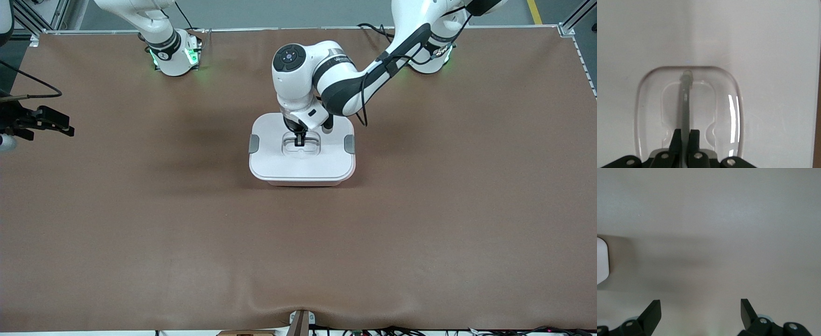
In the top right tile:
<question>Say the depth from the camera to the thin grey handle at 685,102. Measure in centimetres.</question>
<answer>16.6</answer>
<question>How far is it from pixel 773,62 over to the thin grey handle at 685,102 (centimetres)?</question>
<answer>8.5</answer>
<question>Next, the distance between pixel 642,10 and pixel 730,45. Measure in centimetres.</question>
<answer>8.0</answer>
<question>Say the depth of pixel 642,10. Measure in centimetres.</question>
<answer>16.1</answer>
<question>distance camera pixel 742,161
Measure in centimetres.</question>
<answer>11.7</answer>
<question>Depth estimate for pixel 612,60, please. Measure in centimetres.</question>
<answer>16.6</answer>
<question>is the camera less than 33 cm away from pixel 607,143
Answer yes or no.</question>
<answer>Yes</answer>
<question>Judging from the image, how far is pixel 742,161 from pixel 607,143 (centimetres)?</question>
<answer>12.7</answer>
